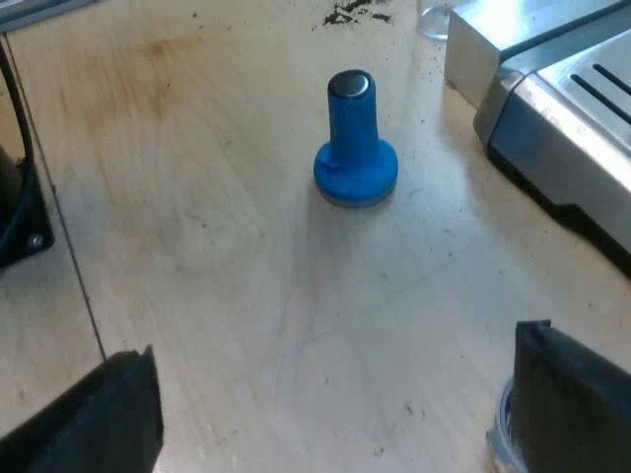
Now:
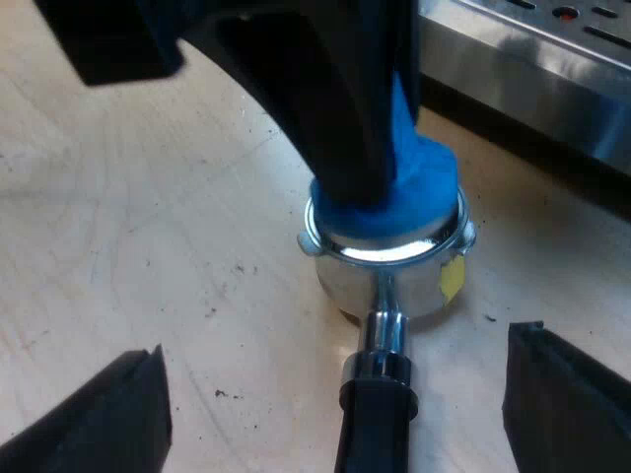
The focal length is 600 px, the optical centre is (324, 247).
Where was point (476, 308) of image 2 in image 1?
out of view
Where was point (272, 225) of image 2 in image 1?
[444, 366]
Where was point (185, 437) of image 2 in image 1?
out of view
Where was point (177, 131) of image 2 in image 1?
[363, 233]
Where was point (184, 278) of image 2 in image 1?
[358, 405]
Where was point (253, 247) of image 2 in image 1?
[424, 388]
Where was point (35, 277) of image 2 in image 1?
[228, 368]
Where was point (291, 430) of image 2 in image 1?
out of view
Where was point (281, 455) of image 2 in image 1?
out of view
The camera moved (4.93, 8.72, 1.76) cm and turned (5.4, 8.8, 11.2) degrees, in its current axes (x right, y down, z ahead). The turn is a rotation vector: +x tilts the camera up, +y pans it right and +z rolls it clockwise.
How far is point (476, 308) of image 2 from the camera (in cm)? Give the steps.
Match in image 1: out of view, so can't triangulate
Estimated depth ~ 23.5 cm
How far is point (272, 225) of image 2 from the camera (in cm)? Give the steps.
Match in image 1: (444, 366)
Lens distortion: small
With the camera's turn undone = (444, 366) rotated by (-5.4, -8.8, -11.2) degrees = (379, 406)
Shift in y = 406 - 225 = 181 px
Pixels from centre = 406 - 247 = 159 px
Depth = (focal length * move down - pixels from centre * move ahead) / shift = (600 * 8.72 - 159 * 1.76) / 181 = (5232 - 279.84) / 181 = 4952.16 / 181 = 27.4 cm
